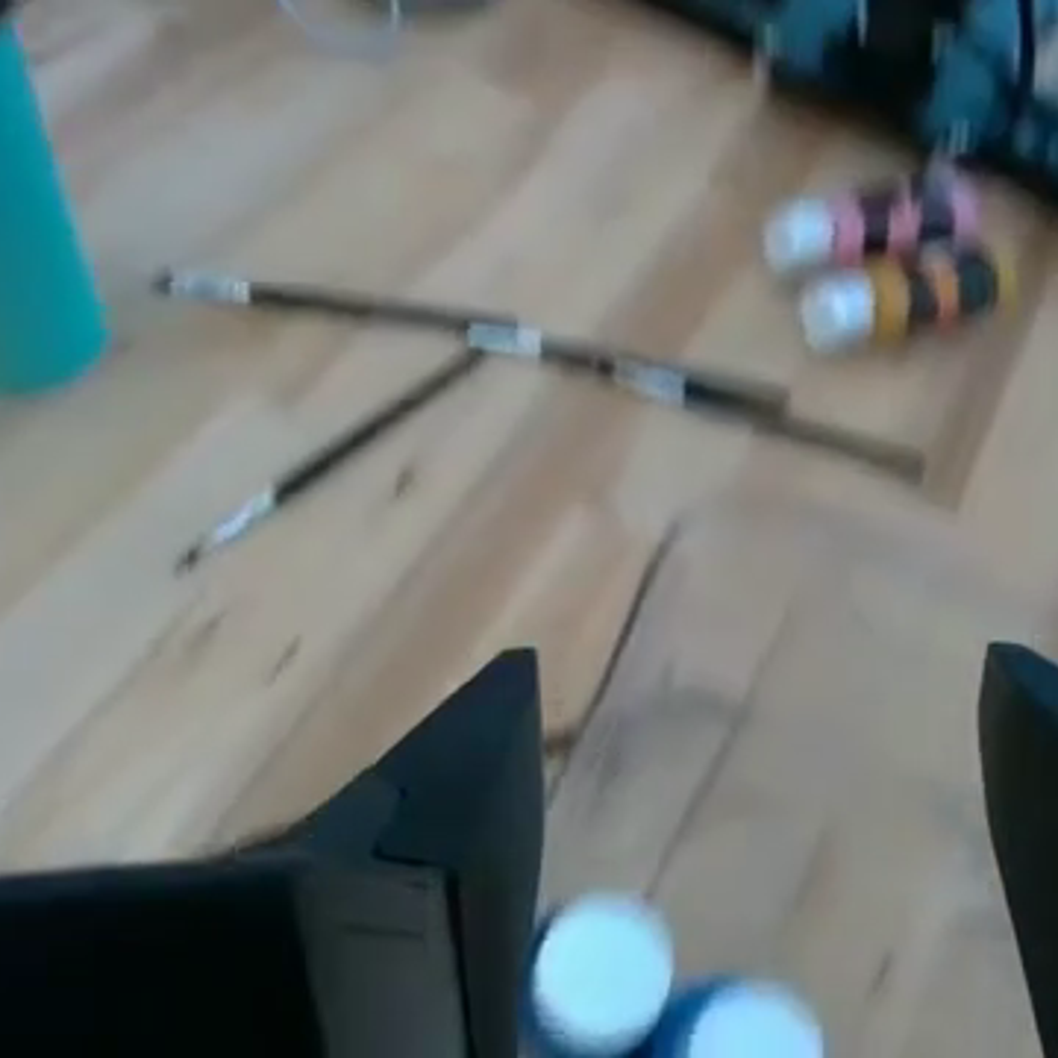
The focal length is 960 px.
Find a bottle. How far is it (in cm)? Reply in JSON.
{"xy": [889, 298], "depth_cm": 40.5}
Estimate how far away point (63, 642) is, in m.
0.298
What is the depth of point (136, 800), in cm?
28.0
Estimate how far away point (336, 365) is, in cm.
36.9
